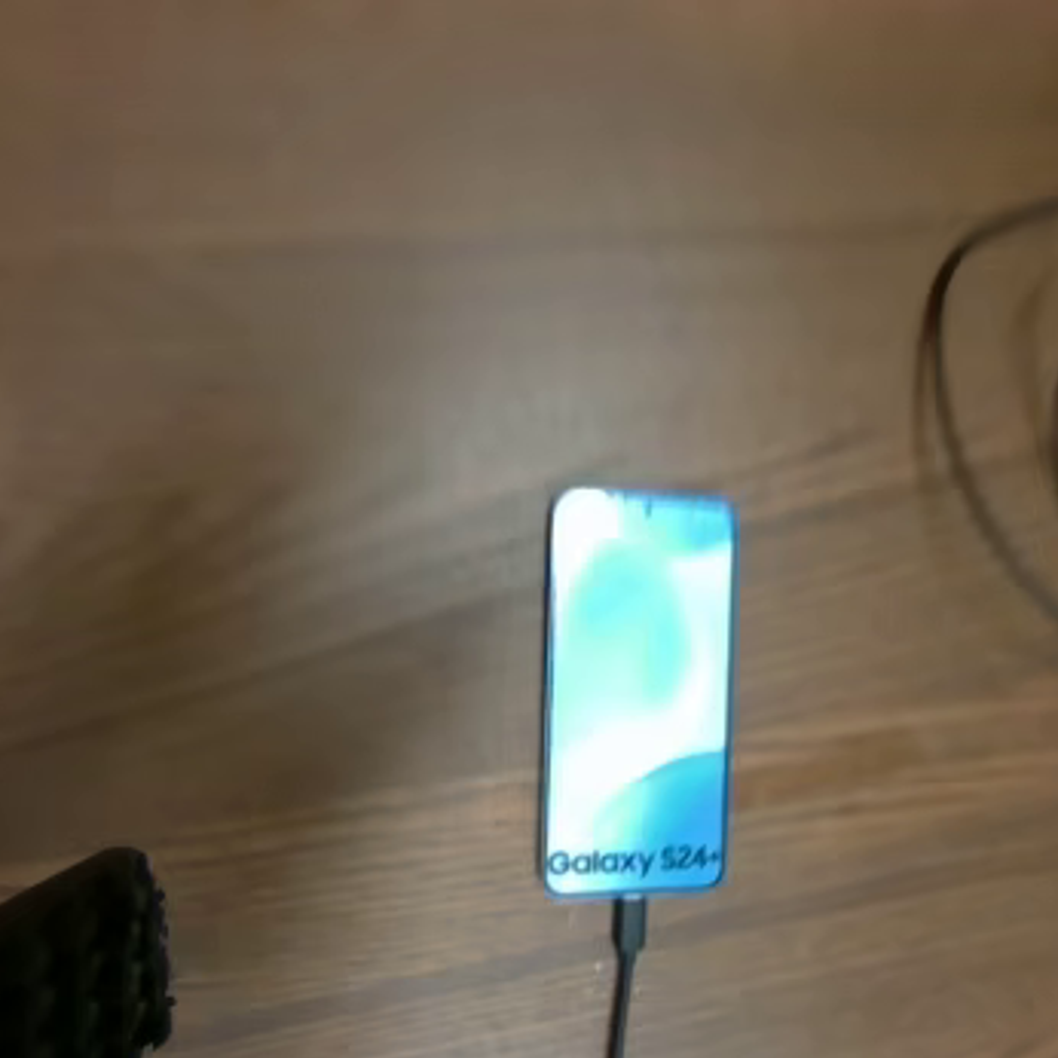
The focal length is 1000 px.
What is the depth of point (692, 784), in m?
0.40
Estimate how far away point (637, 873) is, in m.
0.40
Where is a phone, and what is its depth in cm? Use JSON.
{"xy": [637, 545], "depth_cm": 39.6}
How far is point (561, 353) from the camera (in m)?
0.40
